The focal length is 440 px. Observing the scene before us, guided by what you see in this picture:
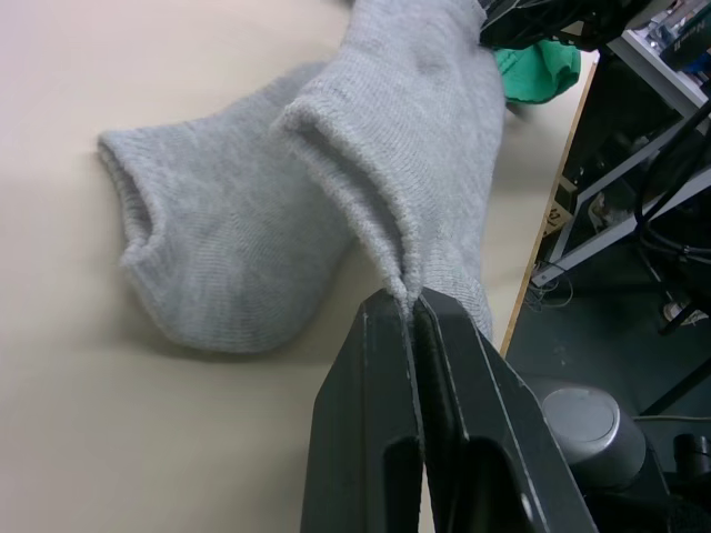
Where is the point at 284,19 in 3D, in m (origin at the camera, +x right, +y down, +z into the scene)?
(-0.036, -0.130, 0.230)

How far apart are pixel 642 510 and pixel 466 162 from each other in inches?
12.22

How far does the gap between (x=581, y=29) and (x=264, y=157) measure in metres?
0.176

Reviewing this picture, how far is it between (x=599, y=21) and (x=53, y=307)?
0.845 feet

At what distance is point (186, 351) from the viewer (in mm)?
122

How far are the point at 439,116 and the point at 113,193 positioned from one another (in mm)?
104

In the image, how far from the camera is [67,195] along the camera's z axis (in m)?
0.129

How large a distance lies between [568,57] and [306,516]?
0.326m

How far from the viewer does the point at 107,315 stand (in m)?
0.118

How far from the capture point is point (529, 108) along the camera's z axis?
32.1cm

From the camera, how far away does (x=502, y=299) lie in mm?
201

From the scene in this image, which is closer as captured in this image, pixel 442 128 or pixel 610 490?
pixel 442 128

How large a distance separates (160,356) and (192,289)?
0.069 feet

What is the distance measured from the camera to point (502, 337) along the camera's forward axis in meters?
0.190

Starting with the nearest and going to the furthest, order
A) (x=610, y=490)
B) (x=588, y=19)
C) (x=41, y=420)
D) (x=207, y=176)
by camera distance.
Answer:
1. (x=41, y=420)
2. (x=207, y=176)
3. (x=588, y=19)
4. (x=610, y=490)

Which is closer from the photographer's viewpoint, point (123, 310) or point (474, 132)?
point (123, 310)

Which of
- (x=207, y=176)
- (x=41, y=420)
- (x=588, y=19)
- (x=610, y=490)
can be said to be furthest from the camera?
(x=610, y=490)

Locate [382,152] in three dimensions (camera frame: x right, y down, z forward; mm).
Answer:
(6, -24, 94)

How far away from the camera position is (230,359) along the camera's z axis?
0.126 meters

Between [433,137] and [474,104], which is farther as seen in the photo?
[474,104]

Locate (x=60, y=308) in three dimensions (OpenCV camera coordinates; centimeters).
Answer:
(-7.7, 1.1, 11.4)

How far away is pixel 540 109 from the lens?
1.084ft

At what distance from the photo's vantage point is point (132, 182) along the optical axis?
13.9 cm
